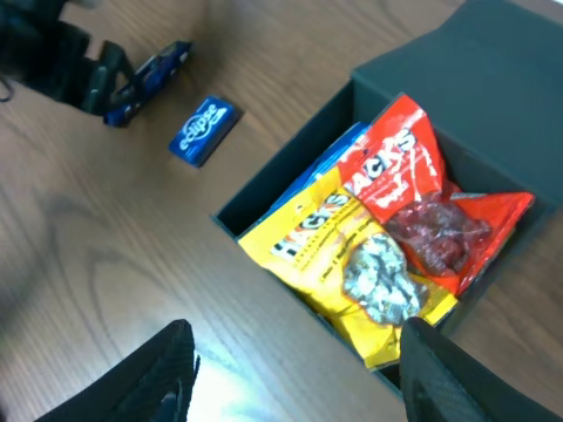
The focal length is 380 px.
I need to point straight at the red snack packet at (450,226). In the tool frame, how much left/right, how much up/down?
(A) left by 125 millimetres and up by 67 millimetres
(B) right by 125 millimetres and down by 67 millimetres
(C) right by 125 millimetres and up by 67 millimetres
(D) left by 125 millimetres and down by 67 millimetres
B
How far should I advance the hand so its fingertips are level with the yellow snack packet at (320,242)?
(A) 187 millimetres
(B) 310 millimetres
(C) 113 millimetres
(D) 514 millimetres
A
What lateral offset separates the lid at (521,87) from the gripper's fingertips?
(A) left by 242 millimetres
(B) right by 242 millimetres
B
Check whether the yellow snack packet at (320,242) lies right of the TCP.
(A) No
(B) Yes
B
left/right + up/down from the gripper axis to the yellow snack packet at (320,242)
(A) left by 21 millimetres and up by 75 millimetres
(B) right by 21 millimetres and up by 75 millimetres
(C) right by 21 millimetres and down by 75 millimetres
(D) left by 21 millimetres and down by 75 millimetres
C
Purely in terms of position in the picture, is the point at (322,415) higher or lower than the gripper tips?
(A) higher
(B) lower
B
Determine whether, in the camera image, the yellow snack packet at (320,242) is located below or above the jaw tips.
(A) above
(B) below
A
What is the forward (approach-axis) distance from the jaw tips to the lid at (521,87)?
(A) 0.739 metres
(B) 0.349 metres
B
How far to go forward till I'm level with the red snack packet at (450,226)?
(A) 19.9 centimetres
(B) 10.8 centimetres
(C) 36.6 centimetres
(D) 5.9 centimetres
A
